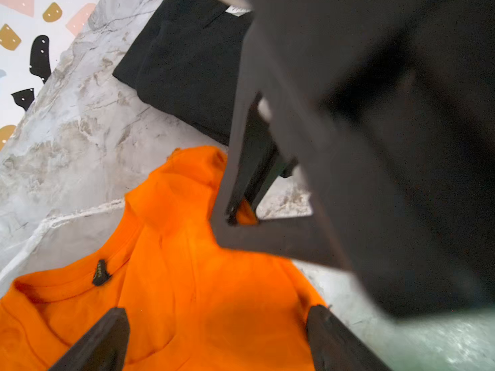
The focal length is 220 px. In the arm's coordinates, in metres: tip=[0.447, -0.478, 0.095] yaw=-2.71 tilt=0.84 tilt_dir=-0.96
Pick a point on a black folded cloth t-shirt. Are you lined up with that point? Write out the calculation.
Black folded cloth t-shirt: at (186, 68)
Going straight down, the gripper lands at: (239, 299)
Offset right in the picture ≈ -0.040 m
Offset up in the picture ≈ 0.187 m
Picture right, in the arm's axes = (cos(yaw), sin(yaw)) = (cos(-2.71), sin(-2.71)) = (-0.908, -0.418)
Picture up, in the arm's axes = (-sin(yaw), cos(yaw)) = (0.418, -0.908)
Move = offset right × picture right + offset up × picture up = -0.040 × (-0.908, -0.418) + 0.187 × (0.418, -0.908) = (0.114, -0.153) m
New position = tip + move = (0.447, -0.478) + (0.114, -0.153) = (0.561, -0.631) m
Length of the move = √(0.114² + (-0.153)²) = 0.191 m
Lined up (within 0.02 m)? 0.191 ≥ 0.02, so no
